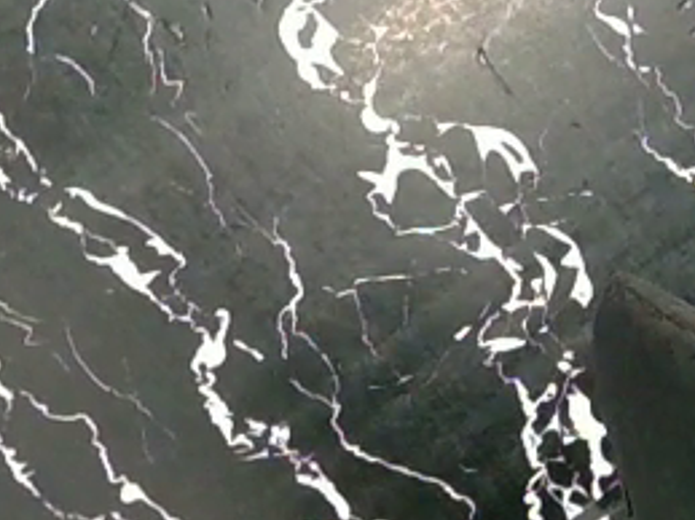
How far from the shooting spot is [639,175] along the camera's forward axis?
1.194ft

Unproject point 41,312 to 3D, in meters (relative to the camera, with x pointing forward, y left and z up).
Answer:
(0.330, 0.096, -0.016)

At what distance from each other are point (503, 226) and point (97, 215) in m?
0.134

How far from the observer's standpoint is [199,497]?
365 millimetres

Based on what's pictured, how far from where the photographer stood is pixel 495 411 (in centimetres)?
38.1

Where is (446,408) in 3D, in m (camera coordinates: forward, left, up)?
(0.376, -0.034, -0.051)

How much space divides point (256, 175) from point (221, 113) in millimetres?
23

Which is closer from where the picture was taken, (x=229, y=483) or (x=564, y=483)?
(x=229, y=483)

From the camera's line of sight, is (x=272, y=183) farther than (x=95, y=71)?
Yes

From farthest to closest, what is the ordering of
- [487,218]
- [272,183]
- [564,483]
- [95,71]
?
[564,483], [487,218], [272,183], [95,71]

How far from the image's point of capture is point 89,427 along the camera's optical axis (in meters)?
0.347

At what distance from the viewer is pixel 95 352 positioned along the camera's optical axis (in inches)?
13.33

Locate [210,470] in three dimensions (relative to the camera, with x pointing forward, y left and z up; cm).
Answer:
(36.3, 4.7, -7.1)

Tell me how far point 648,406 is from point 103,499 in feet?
0.852

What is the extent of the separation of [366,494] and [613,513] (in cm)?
9.9

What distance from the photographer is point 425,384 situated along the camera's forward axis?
37.1 cm

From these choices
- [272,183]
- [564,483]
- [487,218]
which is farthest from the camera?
[564,483]

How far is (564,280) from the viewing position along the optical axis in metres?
0.371

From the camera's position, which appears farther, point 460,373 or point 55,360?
point 460,373

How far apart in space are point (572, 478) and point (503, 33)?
168 mm

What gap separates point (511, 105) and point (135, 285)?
0.134 meters

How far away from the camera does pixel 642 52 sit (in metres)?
0.349

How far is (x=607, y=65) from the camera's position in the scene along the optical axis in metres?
0.347
